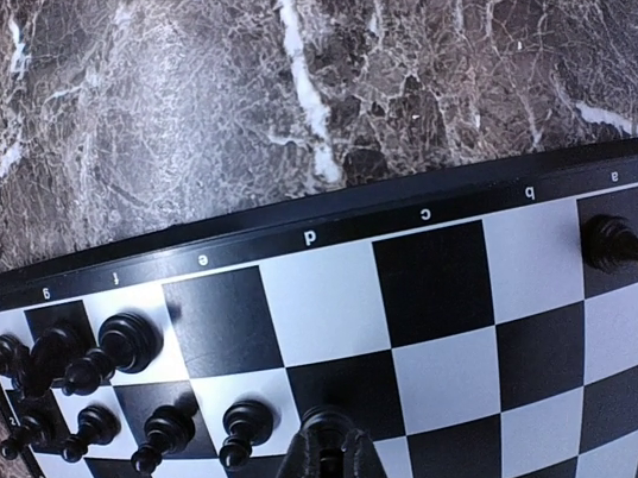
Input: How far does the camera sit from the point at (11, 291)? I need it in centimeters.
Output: 12.1
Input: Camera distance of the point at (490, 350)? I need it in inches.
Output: 4.4
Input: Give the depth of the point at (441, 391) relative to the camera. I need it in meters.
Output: 0.114
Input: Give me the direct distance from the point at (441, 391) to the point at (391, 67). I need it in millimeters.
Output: 101
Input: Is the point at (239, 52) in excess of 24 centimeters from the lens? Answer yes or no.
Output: No.
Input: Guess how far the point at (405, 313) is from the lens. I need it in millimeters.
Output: 111
